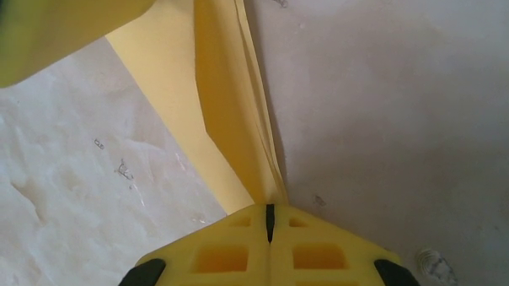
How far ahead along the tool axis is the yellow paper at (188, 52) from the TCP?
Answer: ~2.5 cm
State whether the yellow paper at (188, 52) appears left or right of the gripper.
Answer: Left
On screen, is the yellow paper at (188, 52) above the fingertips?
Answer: Yes
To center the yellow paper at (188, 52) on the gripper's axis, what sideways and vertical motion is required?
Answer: Left by 2.4 cm and up by 4.2 cm
